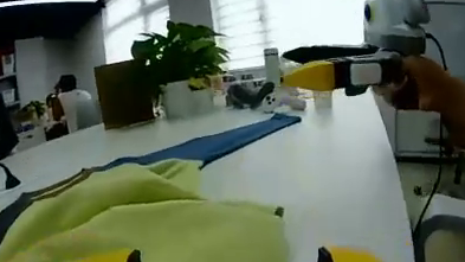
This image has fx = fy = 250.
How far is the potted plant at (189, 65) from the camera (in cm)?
91.6
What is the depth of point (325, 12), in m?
1.95
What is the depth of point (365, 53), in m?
0.26
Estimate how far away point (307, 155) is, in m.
0.34
